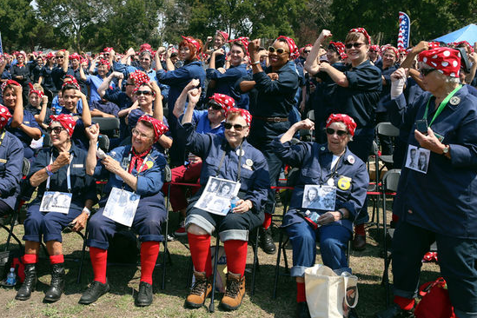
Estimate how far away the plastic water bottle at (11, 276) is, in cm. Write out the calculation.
Opposite edges: (14, 267), (8, 286)
True span ~ 20.2 cm
Span in pixels = sqrt((14 - 8)**2 + (286 - 267)**2) = 20 px
Focal length ~ 440 px
Depth = focal length * true span / span in pixels = 440 * 20.2 / 20 = 444.4 cm
